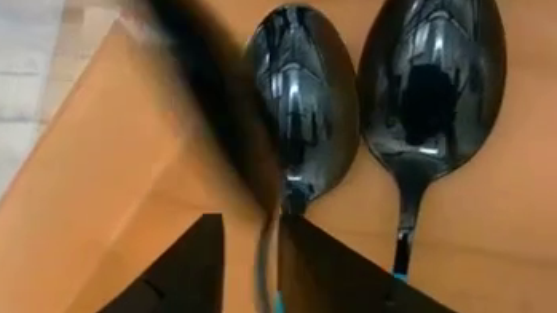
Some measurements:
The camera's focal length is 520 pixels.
For the surface at (56, 98) versus the surface at (308, 18), the deeper object is the surface at (56, 98).
The surface at (308, 18) and the surface at (297, 240) are 76 mm apart.
In camera coordinates, the surface at (222, 27) has a depth of 195 mm.
